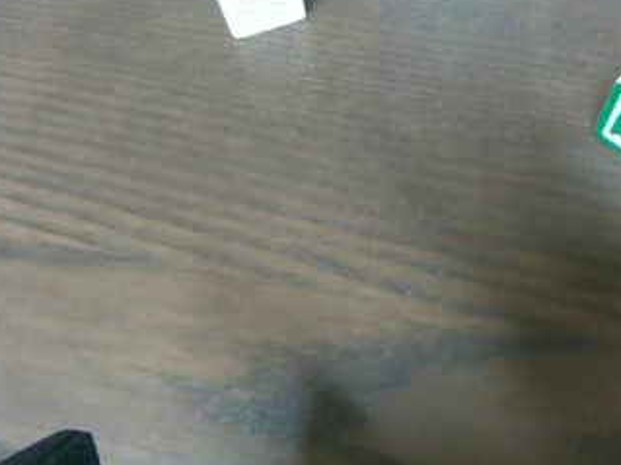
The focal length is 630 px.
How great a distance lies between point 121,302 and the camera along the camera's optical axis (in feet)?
0.682

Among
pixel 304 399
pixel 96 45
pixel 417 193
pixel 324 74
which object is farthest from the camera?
pixel 96 45

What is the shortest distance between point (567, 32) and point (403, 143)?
0.081 m

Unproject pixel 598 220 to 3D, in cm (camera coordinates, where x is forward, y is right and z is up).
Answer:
(19.8, 9.4, 0.4)

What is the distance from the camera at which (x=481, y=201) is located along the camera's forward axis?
20.7 cm

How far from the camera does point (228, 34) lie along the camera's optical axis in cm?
25.4

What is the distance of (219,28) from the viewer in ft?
0.841

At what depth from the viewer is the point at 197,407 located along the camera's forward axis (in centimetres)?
18.9

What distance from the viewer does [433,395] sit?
18.0 cm

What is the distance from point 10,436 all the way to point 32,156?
0.099 meters

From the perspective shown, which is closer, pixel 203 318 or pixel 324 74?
pixel 203 318

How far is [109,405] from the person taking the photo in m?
0.193

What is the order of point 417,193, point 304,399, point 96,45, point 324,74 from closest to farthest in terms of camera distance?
point 304,399
point 417,193
point 324,74
point 96,45

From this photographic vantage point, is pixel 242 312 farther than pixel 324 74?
No

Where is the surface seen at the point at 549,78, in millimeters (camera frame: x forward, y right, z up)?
(225, 88, 57)

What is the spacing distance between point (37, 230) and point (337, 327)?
4.25 inches

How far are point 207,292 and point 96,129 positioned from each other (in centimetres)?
8.0

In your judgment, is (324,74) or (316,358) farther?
(324,74)

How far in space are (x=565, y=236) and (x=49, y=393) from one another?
0.167 m

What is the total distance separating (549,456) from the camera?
16.8 cm

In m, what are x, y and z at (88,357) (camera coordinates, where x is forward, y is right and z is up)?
(0.201, -0.067, -0.038)

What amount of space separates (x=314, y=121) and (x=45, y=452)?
0.162 metres

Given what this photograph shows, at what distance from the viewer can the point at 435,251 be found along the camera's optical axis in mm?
201
